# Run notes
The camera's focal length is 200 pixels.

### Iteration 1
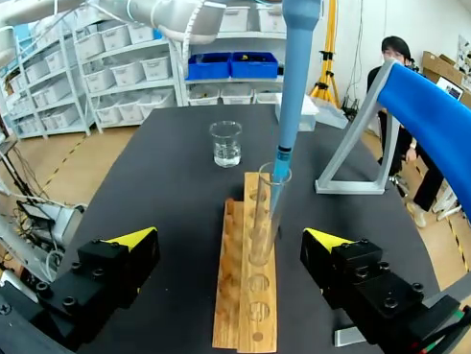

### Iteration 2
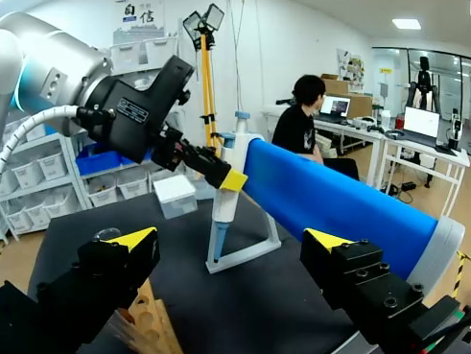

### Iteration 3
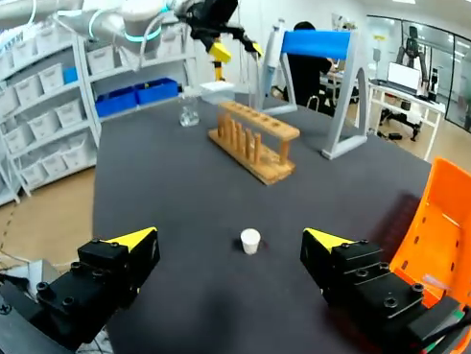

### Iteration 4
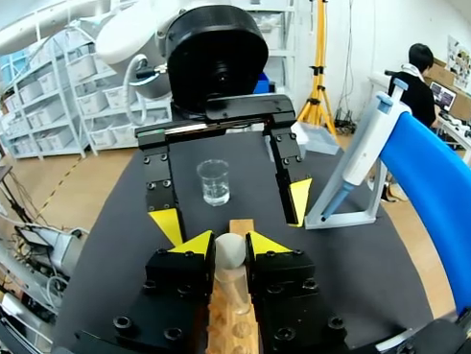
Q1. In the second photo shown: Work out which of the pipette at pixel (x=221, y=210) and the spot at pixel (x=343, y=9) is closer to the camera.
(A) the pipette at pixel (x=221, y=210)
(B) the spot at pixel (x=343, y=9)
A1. (A)

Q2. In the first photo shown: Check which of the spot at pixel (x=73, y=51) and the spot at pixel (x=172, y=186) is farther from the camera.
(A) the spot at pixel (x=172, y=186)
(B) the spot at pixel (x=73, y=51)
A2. (B)

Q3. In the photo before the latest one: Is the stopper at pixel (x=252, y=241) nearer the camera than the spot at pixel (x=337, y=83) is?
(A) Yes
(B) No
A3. (A)

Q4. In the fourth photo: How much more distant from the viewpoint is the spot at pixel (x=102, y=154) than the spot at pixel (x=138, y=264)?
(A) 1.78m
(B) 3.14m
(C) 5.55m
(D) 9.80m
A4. (A)

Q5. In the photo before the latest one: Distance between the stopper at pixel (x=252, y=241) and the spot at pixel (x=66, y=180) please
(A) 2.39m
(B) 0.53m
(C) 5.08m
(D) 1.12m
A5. (A)

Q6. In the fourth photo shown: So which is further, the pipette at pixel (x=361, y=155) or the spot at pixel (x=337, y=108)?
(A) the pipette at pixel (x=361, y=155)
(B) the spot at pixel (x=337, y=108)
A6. (B)

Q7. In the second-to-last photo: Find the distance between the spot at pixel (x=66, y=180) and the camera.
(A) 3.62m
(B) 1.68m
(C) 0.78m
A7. (B)

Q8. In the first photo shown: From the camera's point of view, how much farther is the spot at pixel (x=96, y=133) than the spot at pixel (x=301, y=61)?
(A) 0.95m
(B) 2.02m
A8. (B)

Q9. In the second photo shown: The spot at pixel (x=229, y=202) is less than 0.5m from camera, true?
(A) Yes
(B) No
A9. (A)

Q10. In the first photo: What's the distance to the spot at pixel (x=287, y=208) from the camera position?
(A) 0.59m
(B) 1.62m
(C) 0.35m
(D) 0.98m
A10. (C)

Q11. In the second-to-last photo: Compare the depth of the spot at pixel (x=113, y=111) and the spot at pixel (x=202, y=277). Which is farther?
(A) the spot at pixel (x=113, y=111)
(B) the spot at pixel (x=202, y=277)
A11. (A)

